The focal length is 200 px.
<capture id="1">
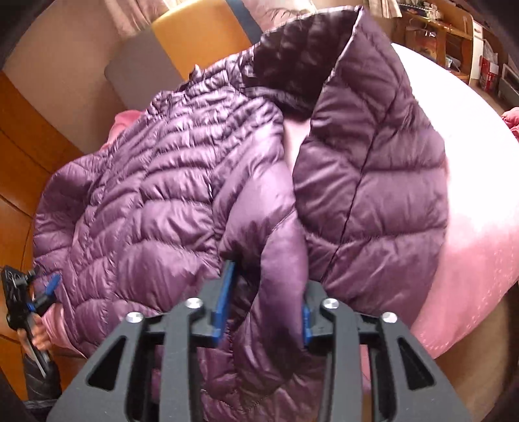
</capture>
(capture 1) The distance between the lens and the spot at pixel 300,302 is 8.5 cm.
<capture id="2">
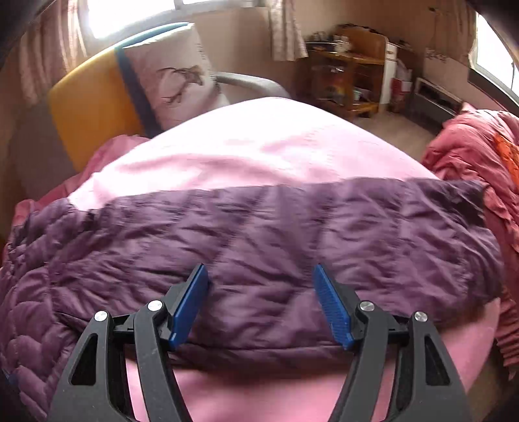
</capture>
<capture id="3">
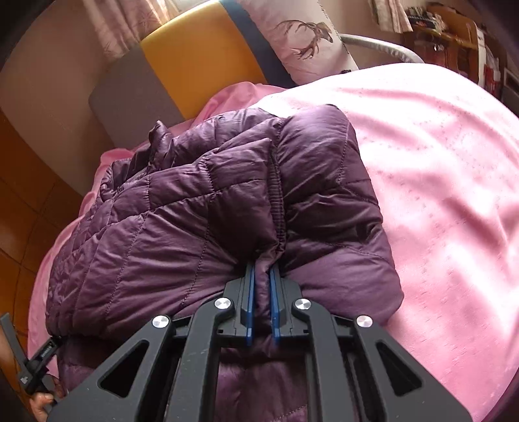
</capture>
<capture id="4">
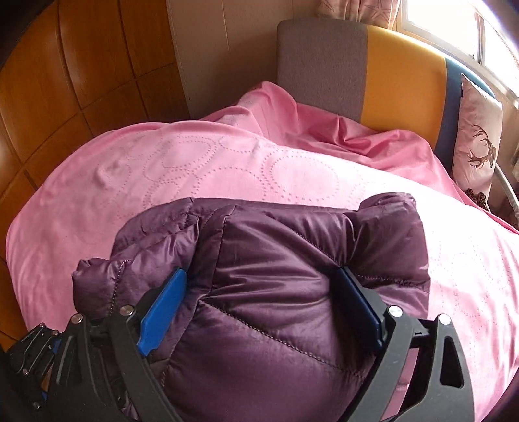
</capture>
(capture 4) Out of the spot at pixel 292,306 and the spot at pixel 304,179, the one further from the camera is the spot at pixel 304,179.
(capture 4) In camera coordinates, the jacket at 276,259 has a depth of 11.0 cm.
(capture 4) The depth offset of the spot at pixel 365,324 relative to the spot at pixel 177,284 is -2.9 cm.
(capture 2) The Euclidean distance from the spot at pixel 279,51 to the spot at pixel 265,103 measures 111.3 cm.
